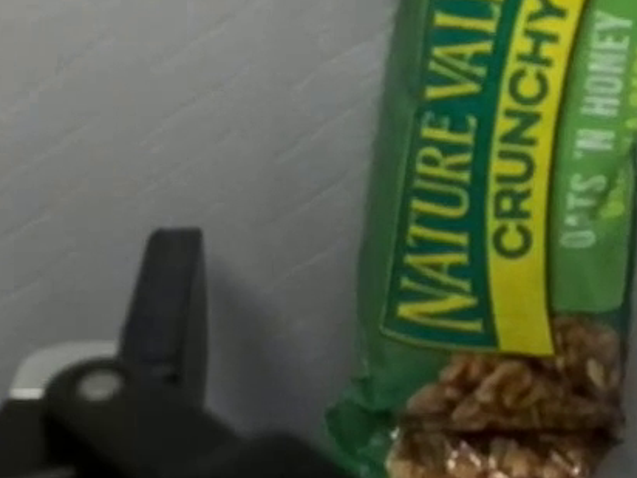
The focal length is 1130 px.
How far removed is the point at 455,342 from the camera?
16.1cm

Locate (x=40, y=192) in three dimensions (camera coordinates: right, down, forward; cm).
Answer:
(-4.3, -0.7, 17.4)

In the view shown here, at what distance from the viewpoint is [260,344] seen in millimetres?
187

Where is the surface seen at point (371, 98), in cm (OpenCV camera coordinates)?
(0.8, -2.2, 17.3)

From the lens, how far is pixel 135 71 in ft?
0.553

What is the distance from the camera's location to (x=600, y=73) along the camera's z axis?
147 millimetres

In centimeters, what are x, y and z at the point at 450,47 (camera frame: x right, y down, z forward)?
(1.7, -2.5, 14.6)

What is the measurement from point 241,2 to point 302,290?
48 millimetres

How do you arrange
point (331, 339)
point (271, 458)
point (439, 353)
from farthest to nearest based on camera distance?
point (331, 339)
point (439, 353)
point (271, 458)

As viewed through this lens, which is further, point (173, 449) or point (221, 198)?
point (221, 198)

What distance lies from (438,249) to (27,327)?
0.070 metres

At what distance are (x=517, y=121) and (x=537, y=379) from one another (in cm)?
4.0

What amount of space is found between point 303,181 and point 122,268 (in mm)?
32

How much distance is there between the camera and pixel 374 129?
6.88 inches

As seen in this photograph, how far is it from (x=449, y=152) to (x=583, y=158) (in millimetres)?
18

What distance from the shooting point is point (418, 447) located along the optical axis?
172 mm

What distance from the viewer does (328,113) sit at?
17.3 cm

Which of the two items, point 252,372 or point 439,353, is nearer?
point 439,353

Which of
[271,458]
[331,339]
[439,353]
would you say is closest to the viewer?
[271,458]

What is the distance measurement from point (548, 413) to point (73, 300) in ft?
0.248

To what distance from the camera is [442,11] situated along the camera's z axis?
0.474 ft

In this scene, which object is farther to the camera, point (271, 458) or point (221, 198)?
point (221, 198)

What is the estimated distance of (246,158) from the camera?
0.175 m
